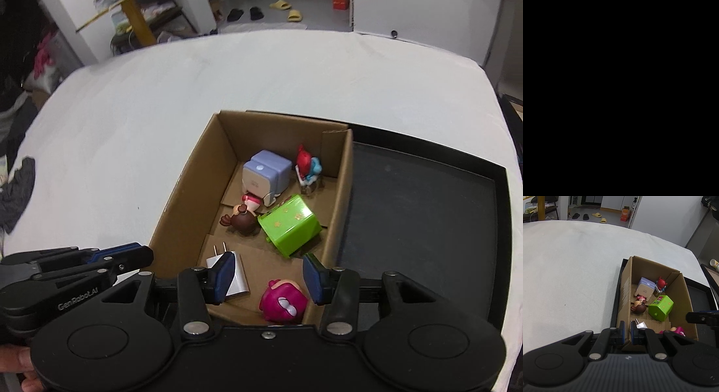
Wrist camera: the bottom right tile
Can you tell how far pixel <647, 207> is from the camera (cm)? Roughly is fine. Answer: 113
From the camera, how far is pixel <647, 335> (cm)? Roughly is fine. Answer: 9
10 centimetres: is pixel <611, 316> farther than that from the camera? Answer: yes
